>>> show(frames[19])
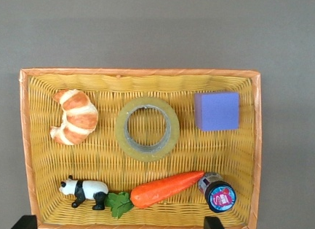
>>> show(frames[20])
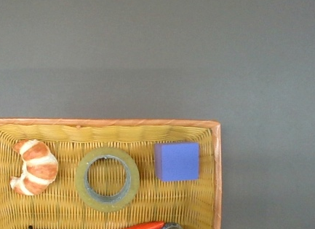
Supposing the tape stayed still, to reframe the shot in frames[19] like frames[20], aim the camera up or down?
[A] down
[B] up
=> [B]
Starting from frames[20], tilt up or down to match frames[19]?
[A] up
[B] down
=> [B]
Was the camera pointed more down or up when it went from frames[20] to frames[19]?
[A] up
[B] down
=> [B]
